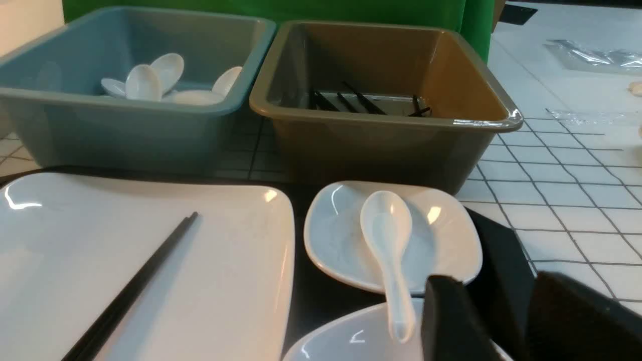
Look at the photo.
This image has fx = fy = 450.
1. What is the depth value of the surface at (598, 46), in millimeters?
It's 908 mm away.
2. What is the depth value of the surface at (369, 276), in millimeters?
It's 305 mm away.
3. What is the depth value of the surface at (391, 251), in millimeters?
It's 321 mm away.
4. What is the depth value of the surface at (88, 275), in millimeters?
It's 316 mm away.
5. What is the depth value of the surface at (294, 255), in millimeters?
It's 326 mm away.
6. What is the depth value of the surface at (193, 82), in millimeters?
It's 635 mm away.
